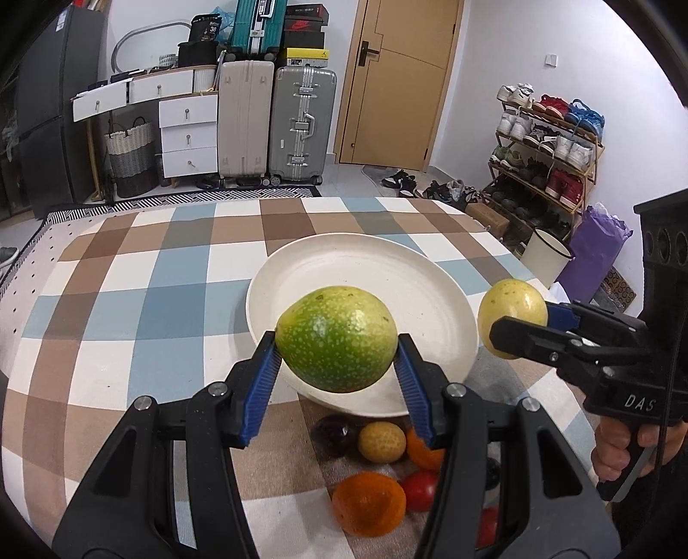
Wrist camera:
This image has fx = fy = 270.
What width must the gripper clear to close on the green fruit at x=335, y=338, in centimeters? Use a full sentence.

The true width of the green fruit at x=335, y=338 is 5.1cm.

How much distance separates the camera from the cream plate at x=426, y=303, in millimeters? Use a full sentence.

From the viewpoint of this photo, the cream plate at x=426, y=303 is 291mm away.

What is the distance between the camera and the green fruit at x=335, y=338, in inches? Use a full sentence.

The estimated depth of the green fruit at x=335, y=338 from the camera is 4.2in.

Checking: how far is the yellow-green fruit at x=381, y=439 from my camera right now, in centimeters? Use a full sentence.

In this image, the depth of the yellow-green fruit at x=381, y=439 is roughly 14.7cm.

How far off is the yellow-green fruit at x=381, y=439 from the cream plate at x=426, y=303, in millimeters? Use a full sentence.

The distance from the cream plate at x=426, y=303 to the yellow-green fruit at x=381, y=439 is 177mm.

